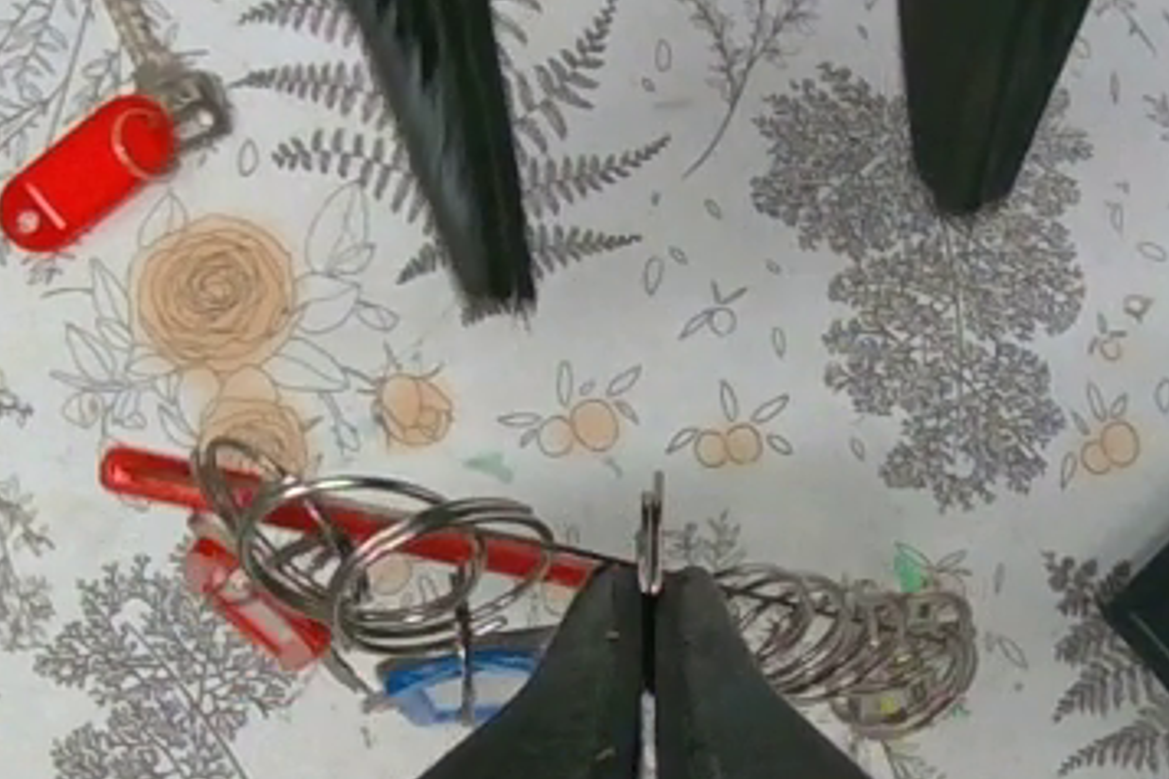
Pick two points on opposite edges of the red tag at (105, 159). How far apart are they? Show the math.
True size ≈ 4.8 cm
Endpoints: (7, 237), (164, 114)
Apparent size = sqrt((164 - 7)^2 + (237 - 114)^2) = 199 px
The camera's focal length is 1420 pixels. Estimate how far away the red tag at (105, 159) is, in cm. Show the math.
Depth = focal length * true size / apparent size = 1420 * 4.8 / 199 = 34.3 cm
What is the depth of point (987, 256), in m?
0.365
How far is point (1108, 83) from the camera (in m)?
0.378
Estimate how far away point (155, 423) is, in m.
0.340
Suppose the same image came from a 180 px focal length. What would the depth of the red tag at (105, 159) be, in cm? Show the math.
Depth = focal length * true size / apparent size = 180 * 4.8 / 199 = 4.3 cm
